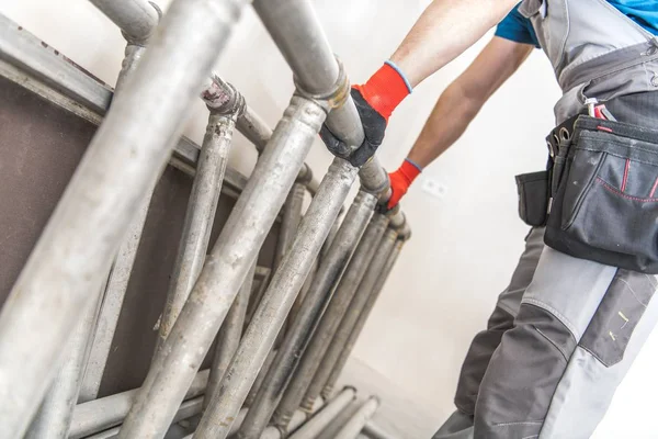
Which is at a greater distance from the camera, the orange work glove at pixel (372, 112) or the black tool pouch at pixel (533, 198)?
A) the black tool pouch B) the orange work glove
A
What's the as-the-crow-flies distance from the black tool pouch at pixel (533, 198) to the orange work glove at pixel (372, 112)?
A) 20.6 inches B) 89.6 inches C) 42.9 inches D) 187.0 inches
A
